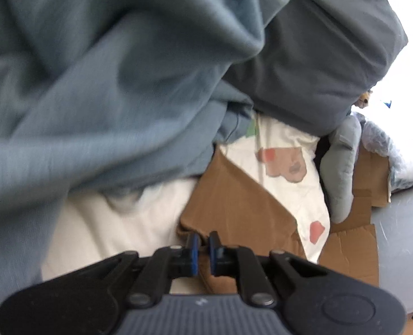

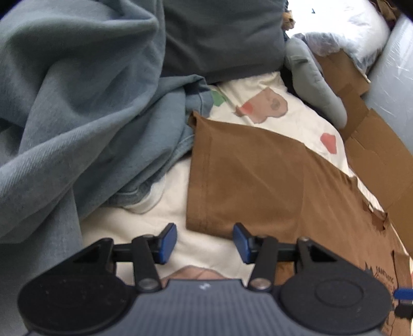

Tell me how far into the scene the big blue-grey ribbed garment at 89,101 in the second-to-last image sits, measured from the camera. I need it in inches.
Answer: That's 3.0 inches.
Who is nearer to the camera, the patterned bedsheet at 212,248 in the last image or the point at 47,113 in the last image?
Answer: Going with the point at 47,113 in the last image.
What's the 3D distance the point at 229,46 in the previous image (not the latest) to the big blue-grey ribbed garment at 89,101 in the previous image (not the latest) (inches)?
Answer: roughly 3.4 inches
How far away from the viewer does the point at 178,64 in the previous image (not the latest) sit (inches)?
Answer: 4.6 inches from the camera.
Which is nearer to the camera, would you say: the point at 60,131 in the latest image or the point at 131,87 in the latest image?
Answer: The point at 60,131 in the latest image, by the look of it.
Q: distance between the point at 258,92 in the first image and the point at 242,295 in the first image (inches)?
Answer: Approximately 12.6 inches.
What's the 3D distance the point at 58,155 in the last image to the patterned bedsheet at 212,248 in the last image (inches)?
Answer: Roughly 5.5 inches.
